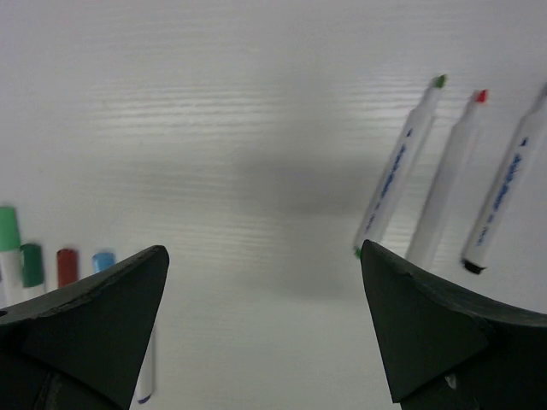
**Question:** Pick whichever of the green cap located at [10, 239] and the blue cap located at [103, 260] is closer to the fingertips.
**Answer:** The blue cap.

